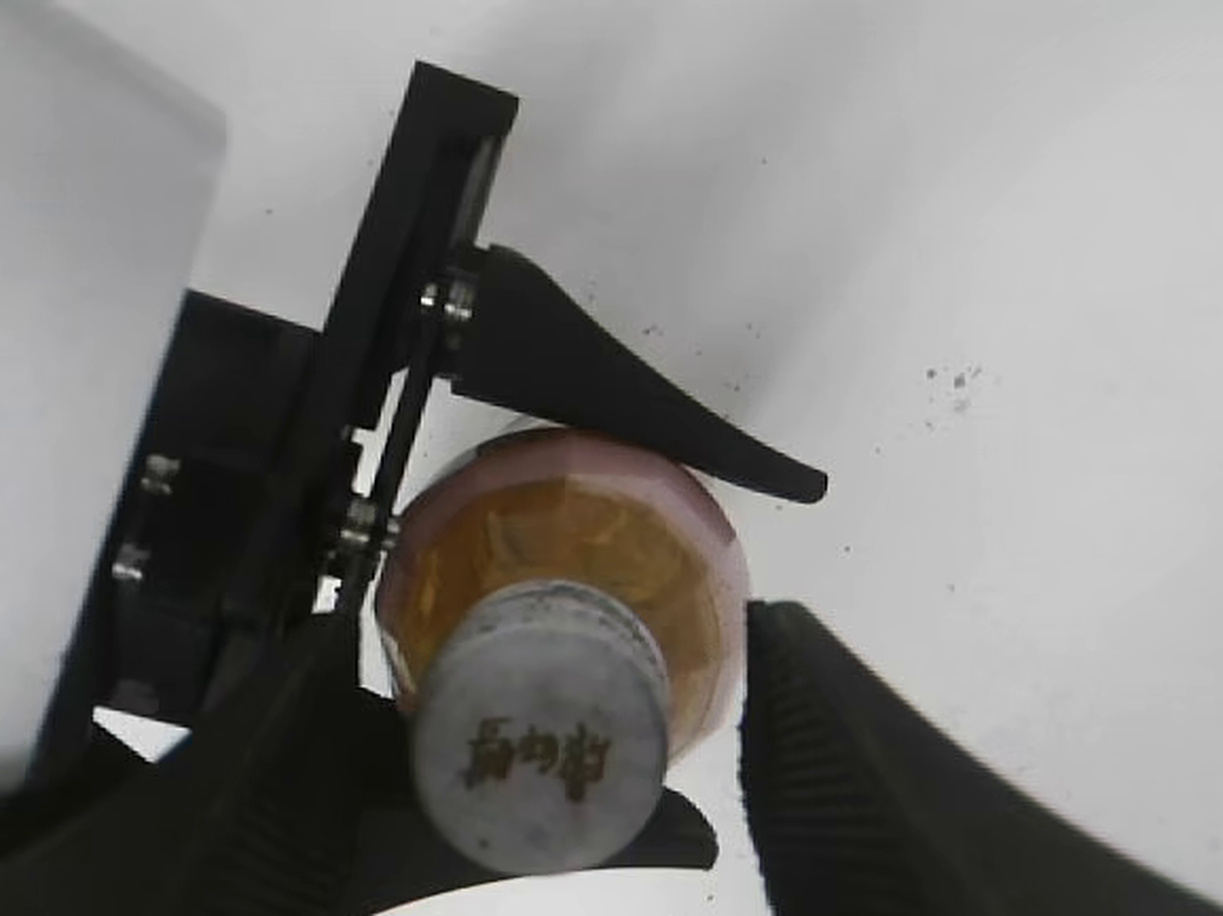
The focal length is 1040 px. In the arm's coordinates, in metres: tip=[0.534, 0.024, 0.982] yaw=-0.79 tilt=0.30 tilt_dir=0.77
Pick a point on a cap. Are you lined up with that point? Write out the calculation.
Cap: pixel (536, 754)
Spot straight below the gripper: (559, 686)
Offset right in the picture ≈ -0.003 m
Offset up in the picture ≈ -0.007 m
Picture right, in the arm's axes = (cos(yaw), sin(yaw)) = (cos(-0.79), sin(-0.79)) = (0.704, -0.710)
Picture up, in the arm's axes = (-sin(yaw), cos(yaw)) = (0.710, 0.704)
Move = offset right · picture right + offset up · picture up = -0.003 · (0.704, -0.710) + (-0.007) · (0.710, 0.704) = (-0.007, -0.003) m
Target = tip + move = (0.534, 0.024) + (-0.007, -0.003) = (0.527, 0.021) m
Distance to move = √((-0.007)² + (-0.003)²) = 0.008 m
Lined up (within 0.02 m)? 0.008 < 0.02, so yes
